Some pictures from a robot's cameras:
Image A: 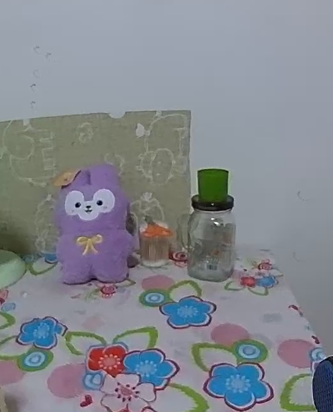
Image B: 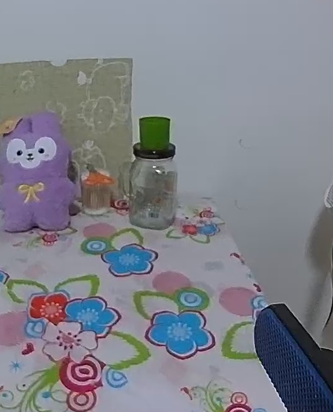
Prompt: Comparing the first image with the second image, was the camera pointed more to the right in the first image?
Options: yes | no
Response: no

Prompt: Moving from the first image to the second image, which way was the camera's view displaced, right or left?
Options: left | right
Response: right

